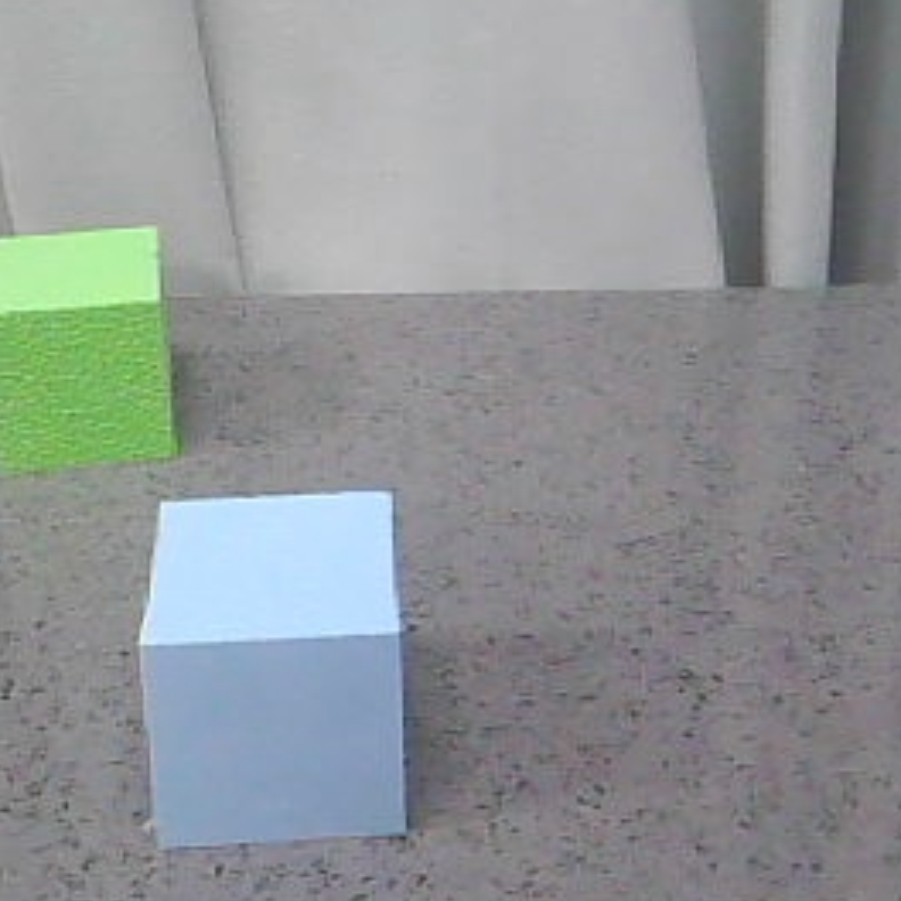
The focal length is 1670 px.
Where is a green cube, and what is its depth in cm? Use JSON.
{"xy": [69, 305], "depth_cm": 53.6}
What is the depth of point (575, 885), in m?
0.392
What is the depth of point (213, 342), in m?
0.643
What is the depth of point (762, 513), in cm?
52.8
